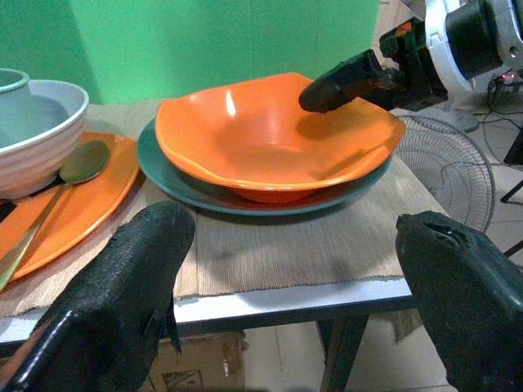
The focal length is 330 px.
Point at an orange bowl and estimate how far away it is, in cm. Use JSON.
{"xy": [243, 136], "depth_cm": 31.6}
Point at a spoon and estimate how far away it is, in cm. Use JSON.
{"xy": [86, 162], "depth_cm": 29.4}
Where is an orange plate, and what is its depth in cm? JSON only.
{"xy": [84, 207], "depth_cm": 25.4}
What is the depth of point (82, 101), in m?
0.279
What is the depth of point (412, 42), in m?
0.203
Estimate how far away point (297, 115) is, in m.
0.313
